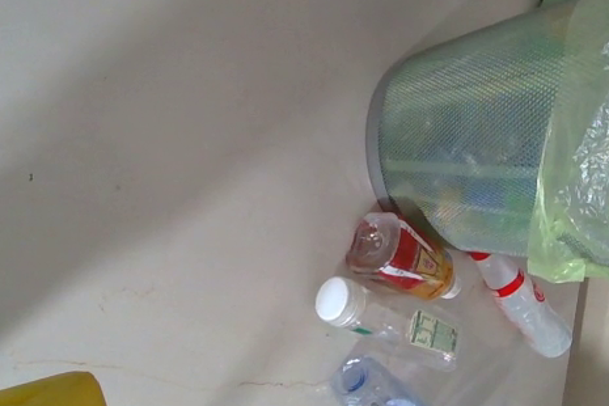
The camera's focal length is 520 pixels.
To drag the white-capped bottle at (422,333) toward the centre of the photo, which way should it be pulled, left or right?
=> left
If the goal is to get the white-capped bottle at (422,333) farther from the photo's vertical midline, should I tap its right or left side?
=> left
